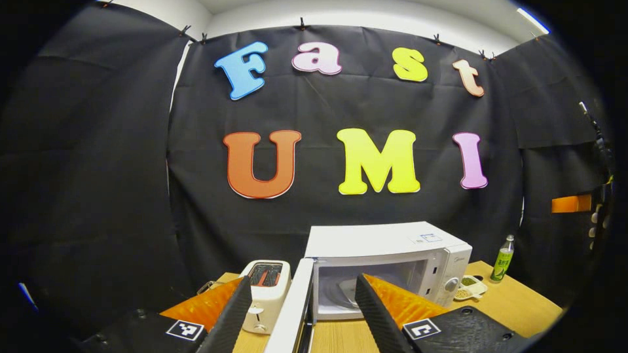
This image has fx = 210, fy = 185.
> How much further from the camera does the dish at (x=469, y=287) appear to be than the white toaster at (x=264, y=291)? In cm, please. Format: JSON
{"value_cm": 8.4}
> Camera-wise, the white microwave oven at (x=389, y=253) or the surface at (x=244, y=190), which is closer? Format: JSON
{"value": "white microwave oven at (x=389, y=253)"}
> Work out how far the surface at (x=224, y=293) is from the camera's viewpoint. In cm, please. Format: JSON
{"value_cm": 10.4}
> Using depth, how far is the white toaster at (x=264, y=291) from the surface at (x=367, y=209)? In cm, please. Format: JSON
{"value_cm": 52.0}
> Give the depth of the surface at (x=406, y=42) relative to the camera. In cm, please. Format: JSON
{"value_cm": 79.5}
